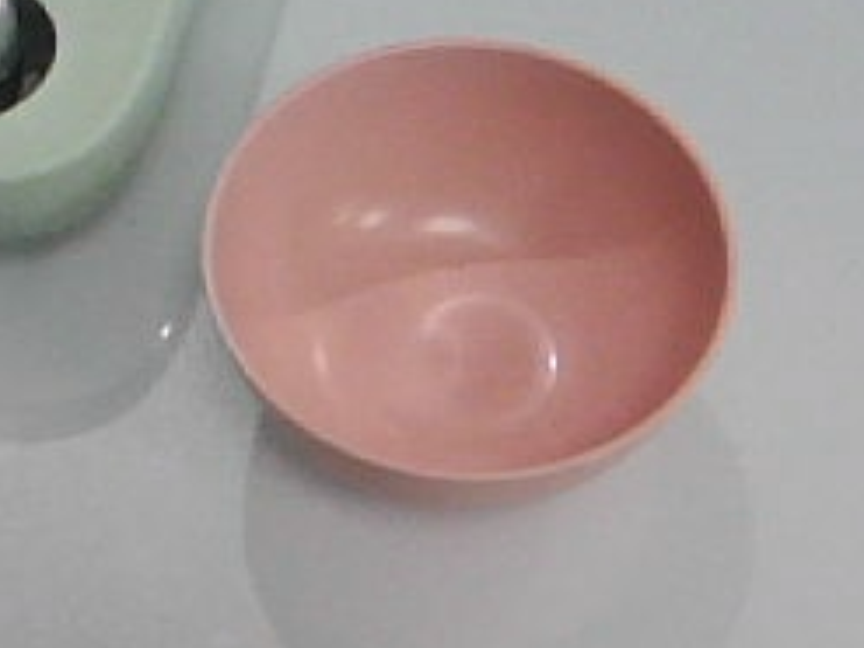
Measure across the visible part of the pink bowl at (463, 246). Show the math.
Actual size ≈ 13.4 cm
Edges: (204, 262), (732, 262)
Apparent size = 732 − 204 = 528 px
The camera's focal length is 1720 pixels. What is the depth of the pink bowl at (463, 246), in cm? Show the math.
Distance = focal length × actual size / apparent size = 1720 × 13.4 / 528 = 43.7 cm
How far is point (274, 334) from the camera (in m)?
0.46
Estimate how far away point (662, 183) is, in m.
0.46
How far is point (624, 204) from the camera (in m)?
0.47
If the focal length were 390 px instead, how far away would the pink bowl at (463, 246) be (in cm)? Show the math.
Distance = focal length × actual size / apparent size = 390 × 13.4 / 528 = 9.9 cm
